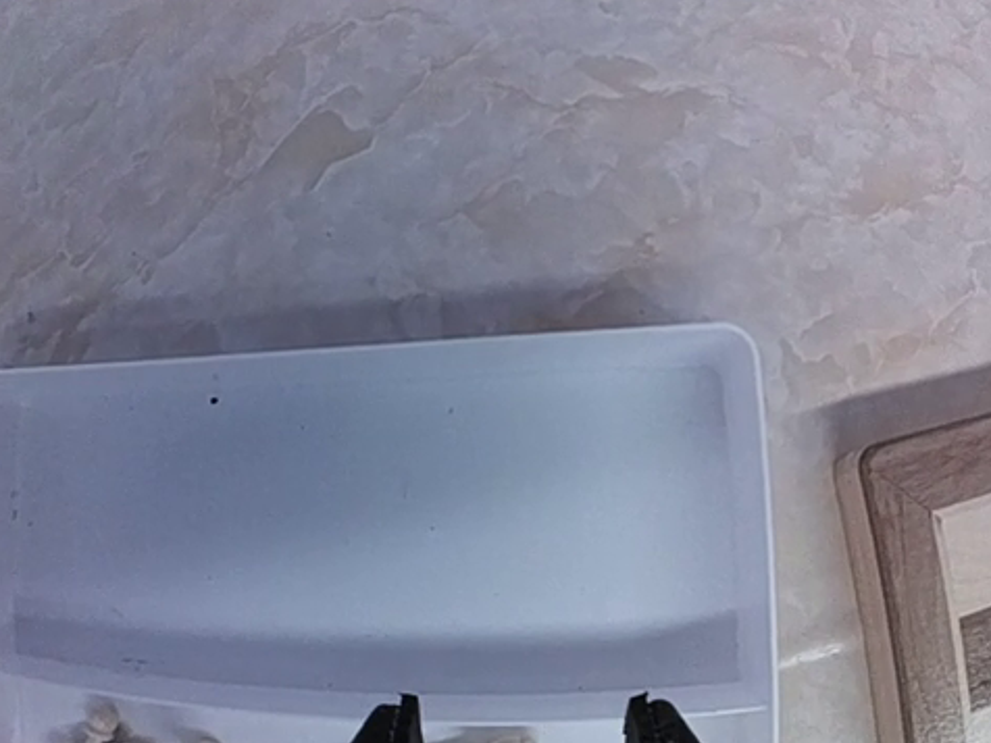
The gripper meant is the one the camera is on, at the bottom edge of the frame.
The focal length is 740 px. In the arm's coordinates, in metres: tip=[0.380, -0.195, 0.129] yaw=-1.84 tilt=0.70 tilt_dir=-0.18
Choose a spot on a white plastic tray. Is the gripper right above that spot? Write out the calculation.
White plastic tray: pixel (506, 529)
Spot straight below the gripper: (552, 636)
Offset right in the image ~ -0.013 m
Offset up in the image ~ 0.033 m
Image right, in the arm's axes = (cos(yaw), sin(yaw)) = (cos(-1.84), sin(-1.84)) = (-0.266, -0.964)
Image up, in the arm's axes = (-sin(yaw), cos(yaw)) = (0.964, -0.266)
Move = offset right * image right + offset up * image up = -0.013 * (-0.266, -0.964) + 0.033 * (0.964, -0.266) = (0.035, 0.004) m
New position = tip + move = (0.380, -0.195) + (0.035, 0.004) = (0.415, -0.191) m
Distance to move = sqrt(0.035**2 + 0.004**2) = 0.035 m
Lined up (within 0.02 m)? 0.035 >= 0.02, so no
